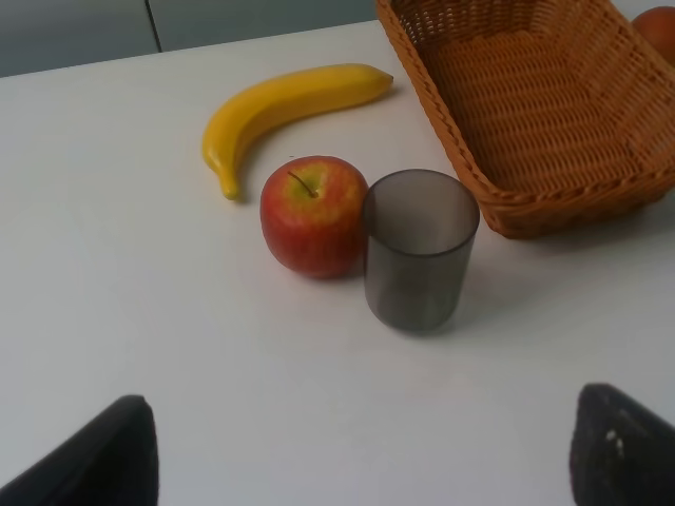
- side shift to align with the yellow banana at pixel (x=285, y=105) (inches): left by 2
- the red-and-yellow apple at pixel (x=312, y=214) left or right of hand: left
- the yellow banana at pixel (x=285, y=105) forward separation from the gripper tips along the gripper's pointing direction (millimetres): 446
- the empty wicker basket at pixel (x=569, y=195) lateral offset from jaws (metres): right by 0.14
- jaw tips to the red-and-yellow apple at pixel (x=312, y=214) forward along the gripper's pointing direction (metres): 0.29
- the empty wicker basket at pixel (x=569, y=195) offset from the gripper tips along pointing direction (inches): 12
